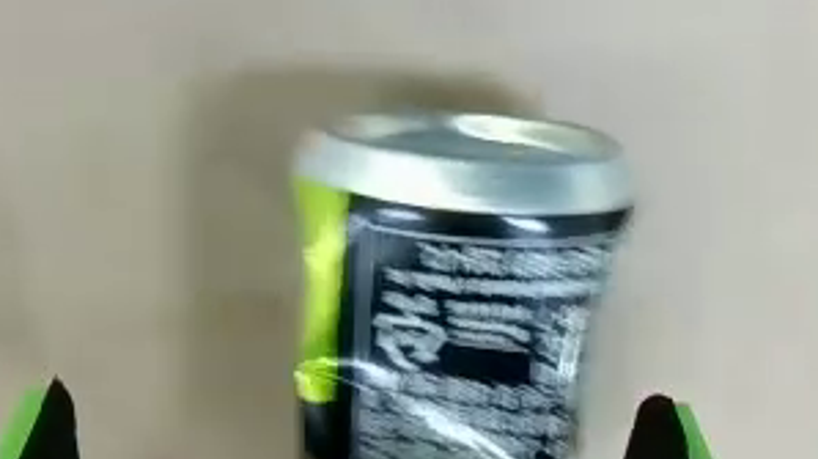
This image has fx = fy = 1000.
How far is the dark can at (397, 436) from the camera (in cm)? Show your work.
True span ≈ 3.8 cm
Edges: (299, 435), (574, 439)
Span in the image = √((574 − 299)² + (439 − 435)²) = 275 px
Distance from the camera = focal length × true span ÷ span in the image = 1000 × 3.8 ÷ 275 = 13.8 cm
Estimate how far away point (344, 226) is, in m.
0.128
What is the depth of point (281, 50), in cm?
16.3
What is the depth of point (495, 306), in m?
0.124
